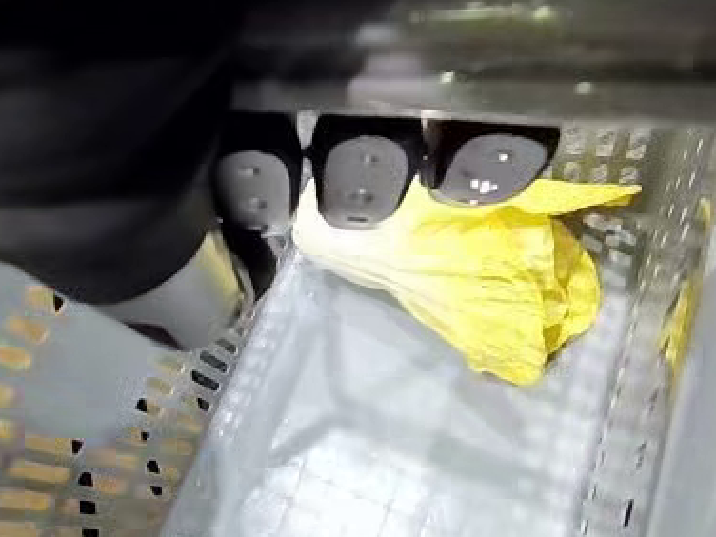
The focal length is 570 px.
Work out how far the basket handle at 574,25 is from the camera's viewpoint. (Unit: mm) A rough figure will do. 52
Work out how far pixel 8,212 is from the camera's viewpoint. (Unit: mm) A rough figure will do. 58
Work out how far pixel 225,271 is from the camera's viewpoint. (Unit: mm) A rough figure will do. 92
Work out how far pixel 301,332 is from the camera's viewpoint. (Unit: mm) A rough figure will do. 354
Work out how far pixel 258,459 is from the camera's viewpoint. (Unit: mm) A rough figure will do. 342
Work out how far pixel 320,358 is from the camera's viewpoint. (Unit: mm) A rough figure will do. 349
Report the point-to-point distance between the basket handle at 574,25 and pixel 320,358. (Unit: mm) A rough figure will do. 309
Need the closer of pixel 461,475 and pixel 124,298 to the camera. pixel 124,298
